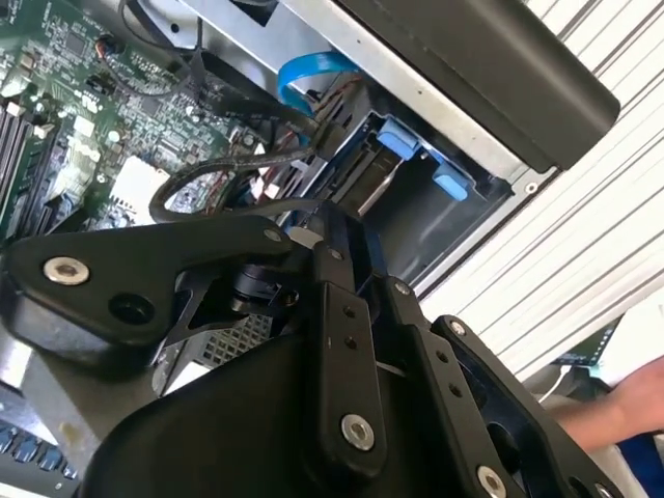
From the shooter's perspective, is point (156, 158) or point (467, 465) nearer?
point (467, 465)

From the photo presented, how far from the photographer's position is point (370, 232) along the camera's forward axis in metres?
0.15

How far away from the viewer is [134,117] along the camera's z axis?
1.000 ft

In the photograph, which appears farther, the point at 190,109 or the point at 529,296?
the point at 529,296

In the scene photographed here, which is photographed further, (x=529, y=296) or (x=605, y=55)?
(x=529, y=296)

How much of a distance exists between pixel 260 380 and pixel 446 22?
0.13 m

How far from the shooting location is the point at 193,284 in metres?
0.09

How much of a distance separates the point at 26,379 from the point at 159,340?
0.02 meters

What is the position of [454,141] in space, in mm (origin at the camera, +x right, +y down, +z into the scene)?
(47, -43, 157)

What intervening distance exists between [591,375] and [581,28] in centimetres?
52.8

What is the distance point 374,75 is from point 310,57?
0.03 metres

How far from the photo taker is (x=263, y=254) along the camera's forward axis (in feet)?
0.33

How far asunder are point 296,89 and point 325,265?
0.460 ft

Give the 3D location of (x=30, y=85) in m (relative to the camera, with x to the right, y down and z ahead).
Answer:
(-0.219, -0.121, 0.294)

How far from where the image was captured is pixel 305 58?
15.3 centimetres

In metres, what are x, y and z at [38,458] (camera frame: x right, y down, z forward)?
(-0.248, 0.173, 0.343)

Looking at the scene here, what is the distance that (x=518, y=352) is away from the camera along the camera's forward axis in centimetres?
45.4

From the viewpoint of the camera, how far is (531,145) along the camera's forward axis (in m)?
0.16

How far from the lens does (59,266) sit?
0.07 m

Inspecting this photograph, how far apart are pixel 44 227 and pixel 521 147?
37.3 centimetres

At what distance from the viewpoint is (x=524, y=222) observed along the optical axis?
369 mm

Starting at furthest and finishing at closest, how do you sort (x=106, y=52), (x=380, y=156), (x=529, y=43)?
(x=106, y=52) → (x=380, y=156) → (x=529, y=43)

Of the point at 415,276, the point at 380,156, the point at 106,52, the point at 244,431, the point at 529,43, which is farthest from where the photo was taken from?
the point at 106,52
